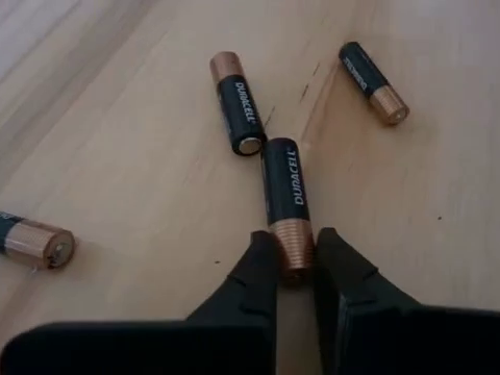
Q: How far from the camera would you say the small battery located at (374, 84) is, in centimetres? A rough figure will do.
A: Approx. 13 cm.
Q: What's the small battery located at (374, 84)'s width, in centimetres? A rough figure will do.
A: Approx. 1 cm.
